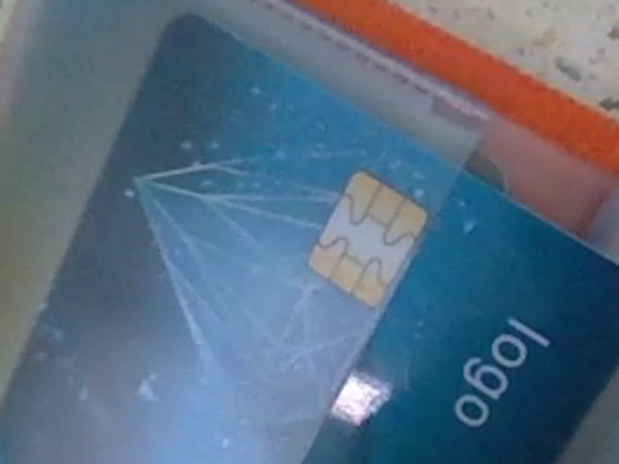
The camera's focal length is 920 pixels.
Give me the range from the camera to the spot seen at (580, 126). 88 mm
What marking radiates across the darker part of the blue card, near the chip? Thin, pale lines fan out from a single point across the card.
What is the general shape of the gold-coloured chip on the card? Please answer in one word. Rectangular
How far would I have to move to get from the spot at (147, 378) to the spot seen at (580, 126) in a straight line? 54 mm
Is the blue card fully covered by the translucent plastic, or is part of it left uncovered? The blue card is only partly covered by the translucent plastic, with the part bearing the text left uncovered.
